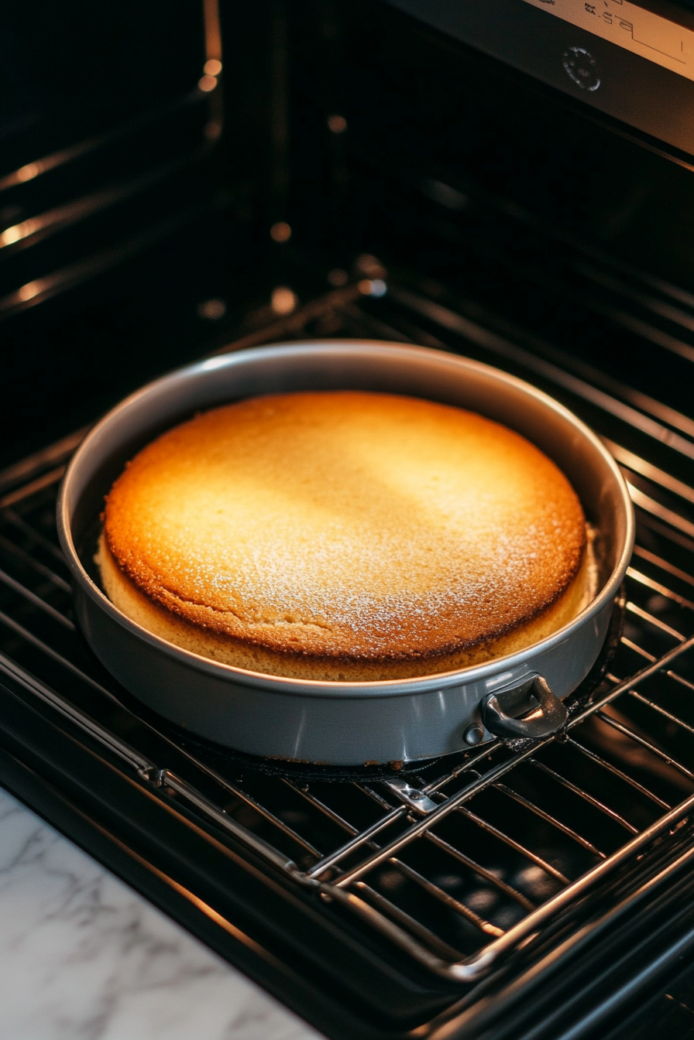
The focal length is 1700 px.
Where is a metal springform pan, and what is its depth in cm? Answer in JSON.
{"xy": [315, 702], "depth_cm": 66.5}
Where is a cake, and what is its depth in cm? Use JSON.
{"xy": [347, 537], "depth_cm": 75.3}
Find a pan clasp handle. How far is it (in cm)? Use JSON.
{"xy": [521, 705], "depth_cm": 68.9}
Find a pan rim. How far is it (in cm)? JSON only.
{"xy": [315, 685], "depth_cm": 65.2}
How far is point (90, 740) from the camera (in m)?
0.69
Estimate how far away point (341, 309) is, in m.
0.97
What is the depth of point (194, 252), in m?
0.96
